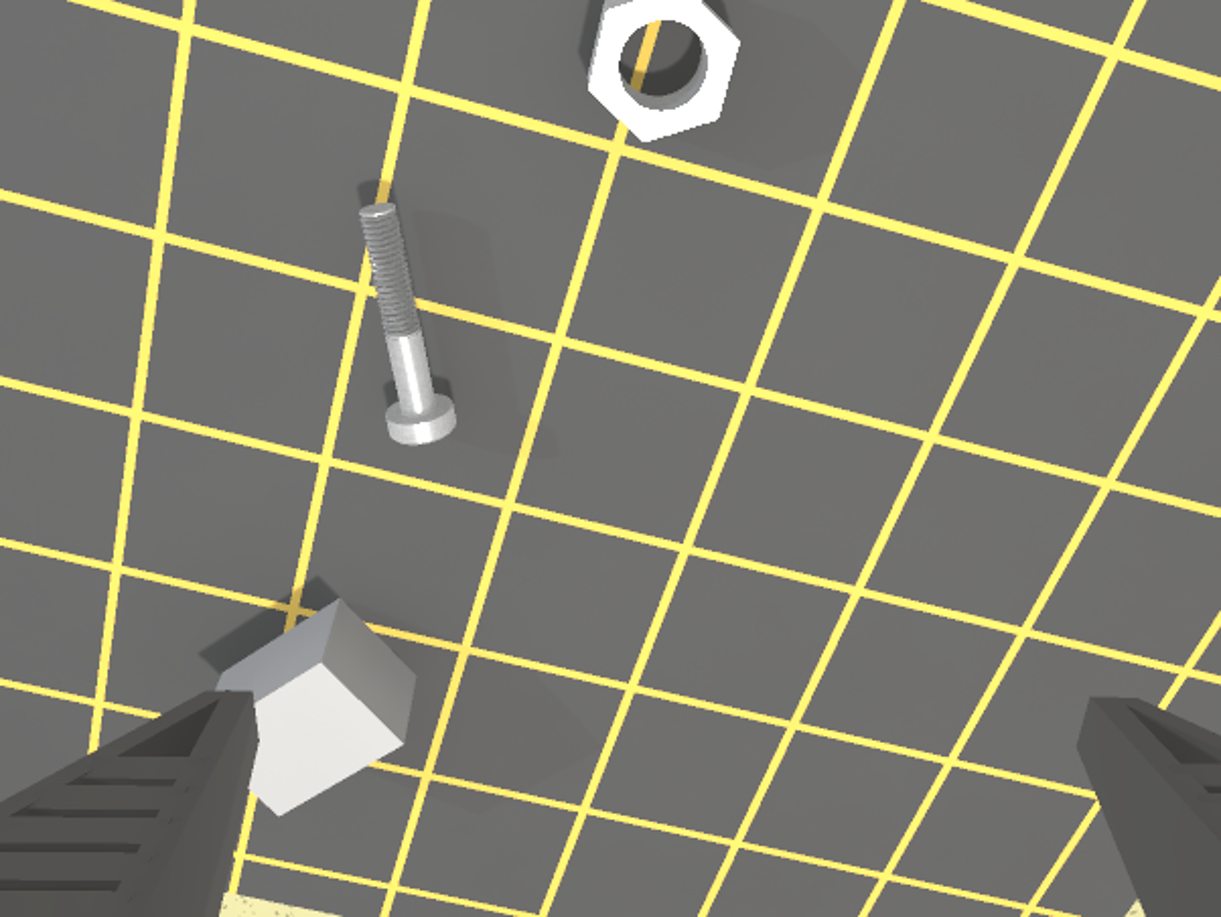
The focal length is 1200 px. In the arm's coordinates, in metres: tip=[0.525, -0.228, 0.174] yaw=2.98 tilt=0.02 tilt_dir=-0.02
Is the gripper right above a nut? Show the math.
Nut: pixel (688, 98)
Going straight down, the gripper lands at: (610, 158)
Gap right in the image ≈ 0.015 m
Gap up in the image ≈ 0.015 m
Image right, in the arm's axes = (cos(yaw), sin(yaw)) = (cos(2.98), sin(2.98)) = (-0.987, 0.161)
Image up, in the arm's axes = (-sin(yaw), cos(yaw)) = (-0.161, -0.987)
Move = gap right · image right + gap up · image up = 0.015 · (-0.987, 0.161) + 0.015 · (-0.161, -0.987) = (-0.017, -0.012) m
Target = tip + move = (0.525, -0.228) + (-0.017, -0.012) = (0.508, -0.240) m
Distance to move = √((-0.017)² + (-0.012)²) = 0.021 m
Lined up (within 0.02 m)? 0.021 ≥ 0.02, so no
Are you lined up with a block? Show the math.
Block: pixel (321, 704)
Going straight down, the gripper lands at: (610, 158)
Gap right in the image ≈ -0.065 m
Gap up in the image ≈ -0.124 m
Image right, in the arm's axes = (cos(yaw), sin(yaw)) = (cos(2.98), sin(2.98)) = (-0.987, 0.161)
Image up, in the arm's axes = (-sin(yaw), cos(yaw)) = (-0.161, -0.987)
Move = gap right · image right + gap up · image up = -0.065 · (-0.987, 0.161) + (-0.124) · (-0.161, -0.987) = (0.084, 0.112) m
Target = tip + move = (0.525, -0.228) + (0.084, 0.112) = (0.609, -0.116) m
Distance to move = √(0.084² + 0.112²) = 0.140 m
Lined up (within 0.02 m)? 0.140 ≥ 0.02, so no
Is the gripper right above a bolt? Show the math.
Bolt: pixel (402, 333)
Going straight down, the gripper lands at: (610, 158)
Gap right in the image ≈ -0.043 m
Gap up in the image ≈ -0.035 m
Image right, in the arm's axes = (cos(yaw), sin(yaw)) = (cos(2.98), sin(2.98)) = (-0.987, 0.161)
Image up, in the arm's axes = (-sin(yaw), cos(yaw)) = (-0.161, -0.987)
Move = gap right · image right + gap up · image up = -0.043 · (-0.987, 0.161) + (-0.035) · (-0.161, -0.987) = (0.048, 0.028) m
Target = tip + move = (0.525, -0.228) + (0.048, 0.028) = (0.573, -0.200) m
Distance to move = √(0.048² + 0.028²) = 0.056 m
Lined up (within 0.02 m)? 0.056 ≥ 0.02, so no
